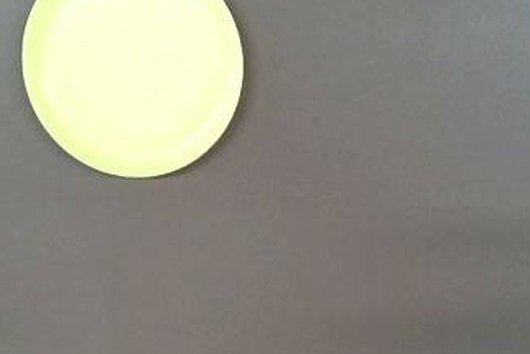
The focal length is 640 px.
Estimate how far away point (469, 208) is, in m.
0.586
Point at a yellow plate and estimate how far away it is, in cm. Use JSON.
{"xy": [132, 61], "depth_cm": 54.5}
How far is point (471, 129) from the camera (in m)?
0.564
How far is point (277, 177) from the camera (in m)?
0.578
